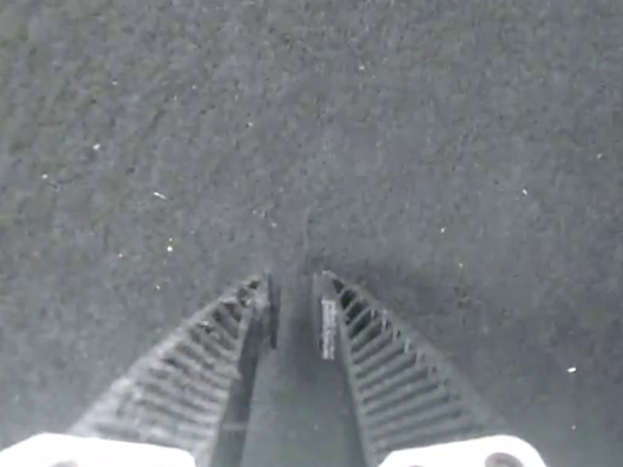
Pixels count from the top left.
Tell me the distance from the camera to the spot at (295,146).
=> approx. 14.1 centimetres
Tell me the distance from the camera to the spot at (383,7).
=> approx. 14.0 centimetres
Tell me the distance from the camera to the spot at (320,164).
=> approx. 14.2 centimetres
Tell me the distance from the camera to the spot at (495,222).
=> approx. 14.4 centimetres
Tell me the distance from the camera to the spot at (165,134).
=> approx. 14.0 centimetres
Tell me the distance from the camera to the spot at (56,349).
=> approx. 14.2 centimetres
